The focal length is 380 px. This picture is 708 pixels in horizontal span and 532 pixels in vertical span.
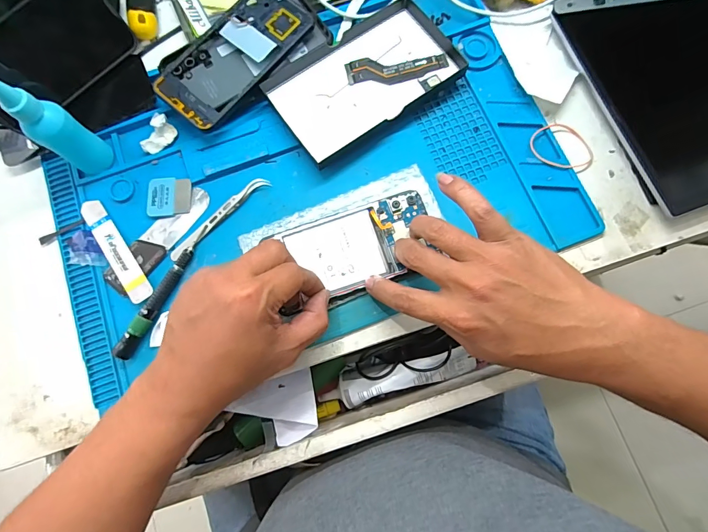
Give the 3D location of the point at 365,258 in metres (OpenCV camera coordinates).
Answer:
(0.010, -0.007, 0.337)

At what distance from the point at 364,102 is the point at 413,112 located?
1.99 inches

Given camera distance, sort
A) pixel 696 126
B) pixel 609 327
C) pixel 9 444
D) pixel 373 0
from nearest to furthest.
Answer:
1. pixel 609 327
2. pixel 9 444
3. pixel 373 0
4. pixel 696 126

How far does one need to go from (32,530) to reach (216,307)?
0.556 ft

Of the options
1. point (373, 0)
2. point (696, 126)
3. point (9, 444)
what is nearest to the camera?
point (9, 444)

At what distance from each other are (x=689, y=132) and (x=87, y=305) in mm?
954

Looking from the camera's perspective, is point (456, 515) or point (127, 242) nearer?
point (456, 515)

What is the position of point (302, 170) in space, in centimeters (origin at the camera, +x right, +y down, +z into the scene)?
(-5.0, -9.3, 36.7)

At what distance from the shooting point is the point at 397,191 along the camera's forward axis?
357 mm

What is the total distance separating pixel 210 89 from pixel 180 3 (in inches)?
4.62

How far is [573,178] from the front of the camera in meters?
0.358

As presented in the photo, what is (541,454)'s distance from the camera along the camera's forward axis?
46.8cm

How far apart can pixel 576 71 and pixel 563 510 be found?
1.269ft

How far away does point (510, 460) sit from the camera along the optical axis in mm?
350

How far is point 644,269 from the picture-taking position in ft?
3.533

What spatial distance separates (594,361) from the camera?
9.56 inches

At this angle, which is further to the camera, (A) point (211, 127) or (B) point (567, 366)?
(A) point (211, 127)

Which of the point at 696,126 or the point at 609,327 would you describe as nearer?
the point at 609,327

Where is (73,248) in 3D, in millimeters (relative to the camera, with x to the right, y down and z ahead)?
(-265, -16, 353)

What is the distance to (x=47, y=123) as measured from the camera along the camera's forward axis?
0.993 feet

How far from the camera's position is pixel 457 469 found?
0.985 feet

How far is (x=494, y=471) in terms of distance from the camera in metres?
0.296

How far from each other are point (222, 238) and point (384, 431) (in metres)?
0.230
